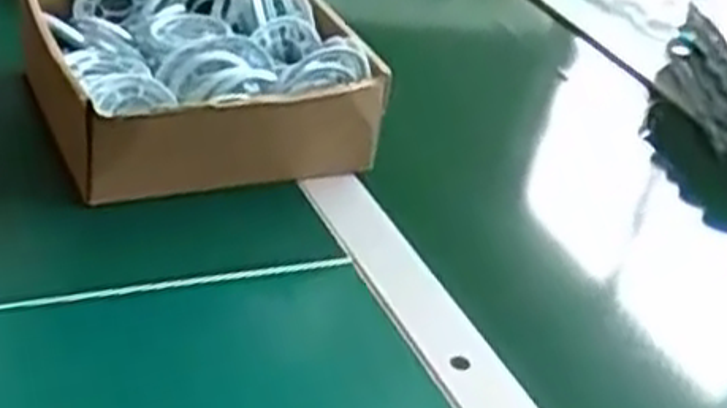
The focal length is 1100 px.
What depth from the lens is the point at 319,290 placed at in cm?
63.6

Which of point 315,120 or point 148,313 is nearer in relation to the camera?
point 148,313

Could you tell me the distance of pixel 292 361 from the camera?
64.8 cm

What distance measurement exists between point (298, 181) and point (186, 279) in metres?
0.133

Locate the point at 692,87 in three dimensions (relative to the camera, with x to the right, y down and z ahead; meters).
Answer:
(0.269, -0.096, 0.953)

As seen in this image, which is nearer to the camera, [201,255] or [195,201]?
[201,255]

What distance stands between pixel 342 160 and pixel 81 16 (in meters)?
0.212

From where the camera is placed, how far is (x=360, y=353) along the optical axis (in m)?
0.658

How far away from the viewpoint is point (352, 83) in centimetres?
69.2

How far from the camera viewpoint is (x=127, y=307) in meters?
0.594

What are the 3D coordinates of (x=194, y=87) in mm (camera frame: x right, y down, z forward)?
(-109, -75, 701)

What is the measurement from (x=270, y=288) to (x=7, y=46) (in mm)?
315

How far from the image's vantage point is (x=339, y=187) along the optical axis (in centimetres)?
72.0

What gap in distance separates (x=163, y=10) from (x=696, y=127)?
0.426 m

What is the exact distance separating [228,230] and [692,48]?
479 mm

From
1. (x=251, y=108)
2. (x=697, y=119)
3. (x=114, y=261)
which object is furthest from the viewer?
(x=697, y=119)

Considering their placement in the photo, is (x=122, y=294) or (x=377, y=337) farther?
(x=377, y=337)

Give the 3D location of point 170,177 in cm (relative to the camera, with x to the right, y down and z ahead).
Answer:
(-11.8, -1.6, 66.2)

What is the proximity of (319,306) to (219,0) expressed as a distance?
32.5 cm

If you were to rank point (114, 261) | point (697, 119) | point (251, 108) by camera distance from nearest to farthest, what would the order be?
point (114, 261), point (251, 108), point (697, 119)

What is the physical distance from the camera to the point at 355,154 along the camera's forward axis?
72.8 centimetres

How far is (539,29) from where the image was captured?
1.793 meters

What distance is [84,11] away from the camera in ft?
2.510
